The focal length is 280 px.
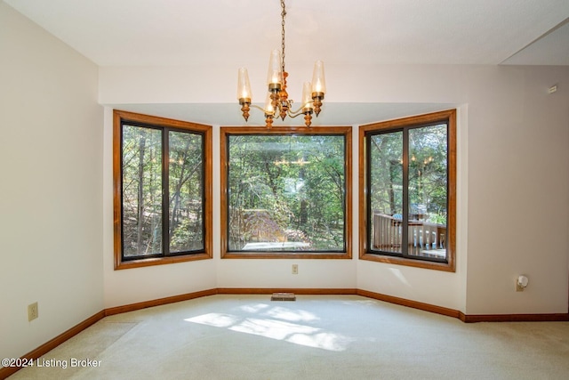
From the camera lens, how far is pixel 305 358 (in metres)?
2.19

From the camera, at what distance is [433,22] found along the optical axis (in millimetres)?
2146

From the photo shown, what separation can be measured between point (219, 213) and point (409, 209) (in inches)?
93.8

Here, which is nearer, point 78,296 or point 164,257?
point 78,296

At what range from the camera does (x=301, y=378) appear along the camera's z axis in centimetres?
196

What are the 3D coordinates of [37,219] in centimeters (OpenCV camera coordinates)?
(-195, 23, 221)

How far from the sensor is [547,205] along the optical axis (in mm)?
2846

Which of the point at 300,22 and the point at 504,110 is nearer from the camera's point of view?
the point at 300,22

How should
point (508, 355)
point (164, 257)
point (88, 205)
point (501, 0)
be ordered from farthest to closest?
point (164, 257), point (88, 205), point (508, 355), point (501, 0)

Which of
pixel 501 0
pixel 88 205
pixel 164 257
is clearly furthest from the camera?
pixel 164 257

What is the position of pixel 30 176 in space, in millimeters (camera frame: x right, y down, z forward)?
(-1950, -102, 2150)

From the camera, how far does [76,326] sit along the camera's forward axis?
8.48 ft

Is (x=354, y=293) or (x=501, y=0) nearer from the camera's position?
(x=501, y=0)

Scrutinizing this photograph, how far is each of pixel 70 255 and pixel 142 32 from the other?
2059mm

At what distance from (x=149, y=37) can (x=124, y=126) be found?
3.90 feet

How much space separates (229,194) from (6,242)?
2.19 m

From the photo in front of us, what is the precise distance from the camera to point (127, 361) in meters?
2.15

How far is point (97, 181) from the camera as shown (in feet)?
9.45

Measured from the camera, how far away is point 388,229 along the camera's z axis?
354 centimetres

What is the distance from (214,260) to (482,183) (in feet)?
10.5

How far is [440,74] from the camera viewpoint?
2875mm

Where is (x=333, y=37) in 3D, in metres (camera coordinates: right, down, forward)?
(0.42, -1.28, 2.37)

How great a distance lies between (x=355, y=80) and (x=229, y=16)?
1388 millimetres
